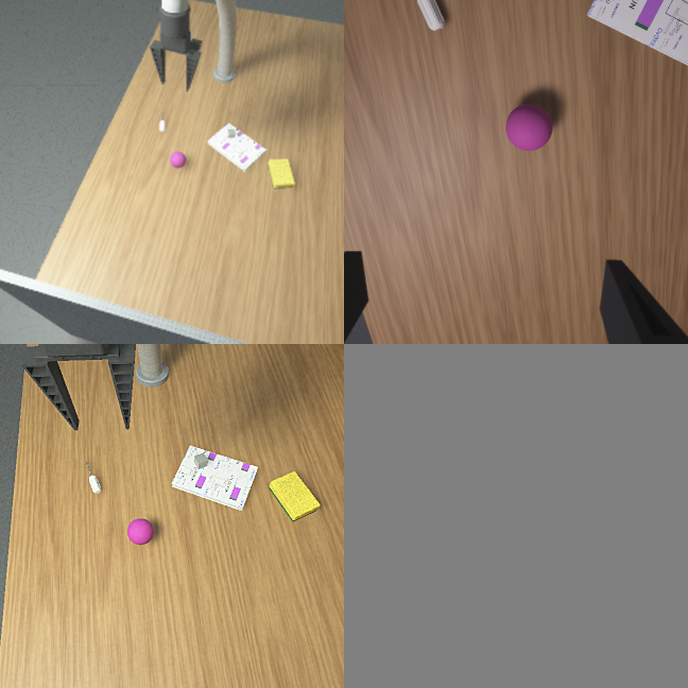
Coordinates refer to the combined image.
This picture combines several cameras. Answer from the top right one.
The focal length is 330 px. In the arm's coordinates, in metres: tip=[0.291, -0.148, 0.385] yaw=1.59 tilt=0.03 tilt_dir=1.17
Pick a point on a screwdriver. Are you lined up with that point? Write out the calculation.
Screwdriver: at (426, 0)
Going straight down, the gripper lands at: (510, 99)
Error right in the image: about -0.093 m
Error up in the image: about 0.107 m
Image right, in the arm's axes = (cos(yaw), sin(yaw)) = (cos(1.59), sin(1.59)) = (-0.019, 1.000)
Image up, in the arm's axes = (-sin(yaw), cos(yaw)) = (-1.000, -0.019)
Move = error right * image right + error up * image up = -0.093 * (-0.019, 1.000) + 0.107 * (-1.000, -0.019) = (-0.105, -0.095) m
Target = tip + move = (0.291, -0.148) + (-0.105, -0.095) = (0.186, -0.243) m
Distance to move = sqrt((-0.105)^2 + (-0.095)^2) = 0.142 m
Lined up (within 0.02 m)? 0.142 >= 0.02, so no
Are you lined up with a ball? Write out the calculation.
Ball: at (529, 127)
Going straight down, the gripper lands at: (510, 99)
Error right in the image: about 0.024 m
Error up in the image: about -0.022 m
Image right, in the arm's axes = (cos(yaw), sin(yaw)) = (cos(1.59), sin(1.59)) = (-0.019, 1.000)
Image up, in the arm's axes = (-sin(yaw), cos(yaw)) = (-1.000, -0.019)
Move = error right * image right + error up * image up = 0.024 * (-0.019, 1.000) + (-0.022) * (-1.000, -0.019) = (0.022, 0.024) m
Target = tip + move = (0.291, -0.148) + (0.022, 0.024) = (0.313, -0.124) m
Distance to move = sqrt(0.022^2 + 0.024^2) = 0.033 m
Lined up (within 0.02 m)? 0.033 >= 0.02, so no
